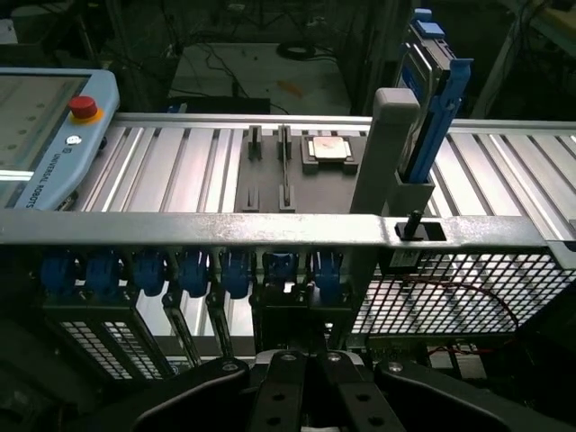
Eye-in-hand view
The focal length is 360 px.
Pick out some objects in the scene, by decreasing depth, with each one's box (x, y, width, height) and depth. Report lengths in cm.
1. square metal chip: [309, 137, 42, 24]; 42.6 cm
2. gray plastic holder: [382, 171, 53, 46]; 36.1 cm
3. blue plastic clip: [412, 8, 20, 14]; 33.9 cm
4. blue plastic clip: [415, 20, 31, 20]; 32.1 cm
5. blue plastic clip: [408, 58, 64, 126]; 29.5 cm
6. metal mesh basket: [353, 251, 223, 84]; 19.0 cm
7. blue plastic clip: [263, 253, 35, 31]; 16.9 cm
8. blue plastic clip: [312, 251, 30, 52]; 16.1 cm
9. blue plastic clip: [220, 251, 32, 49]; 16.1 cm
10. blue plastic clip: [178, 249, 31, 49]; 15.9 cm
11. blue plastic clip: [133, 249, 32, 48]; 15.9 cm
12. blue plastic clip: [86, 250, 35, 50]; 15.8 cm
13. blue plastic clip: [40, 251, 36, 45]; 15.6 cm

